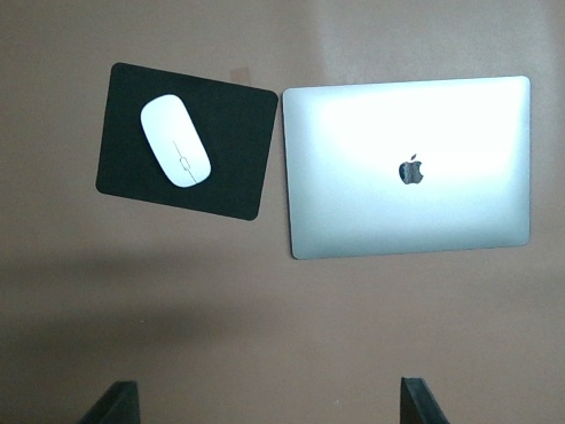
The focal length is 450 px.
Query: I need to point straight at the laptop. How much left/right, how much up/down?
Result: You'd go 15.4 centimetres to the right and 9.7 centimetres up.
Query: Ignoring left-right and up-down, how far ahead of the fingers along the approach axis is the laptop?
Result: Estimated 39.2 centimetres.
